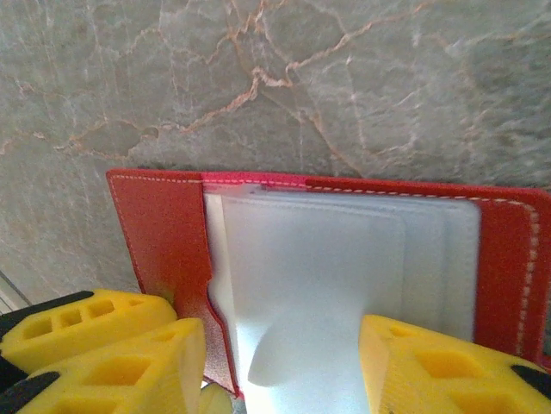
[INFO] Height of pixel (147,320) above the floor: 2 centimeters
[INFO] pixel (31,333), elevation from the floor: 5 centimeters
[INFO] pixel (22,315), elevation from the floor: 5 centimeters
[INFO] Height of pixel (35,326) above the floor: 5 centimeters
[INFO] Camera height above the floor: 9 centimeters
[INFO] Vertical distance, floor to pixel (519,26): 0 centimeters
